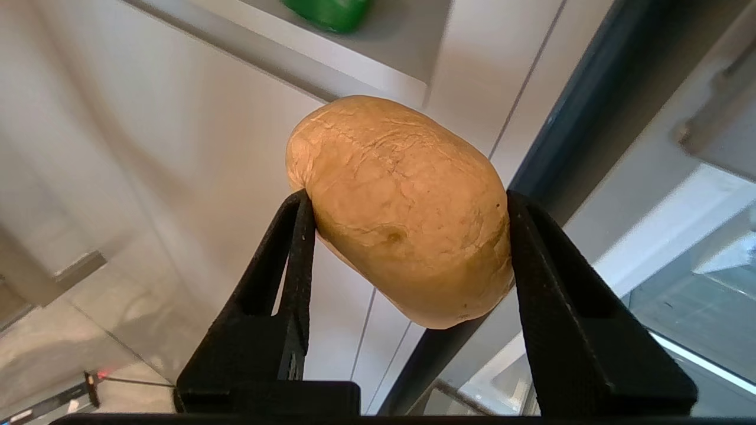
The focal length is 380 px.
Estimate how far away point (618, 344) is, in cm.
6.8
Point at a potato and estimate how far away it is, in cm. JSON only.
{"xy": [401, 206], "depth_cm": 10.2}
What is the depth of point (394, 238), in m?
0.10
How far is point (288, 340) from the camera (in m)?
0.07
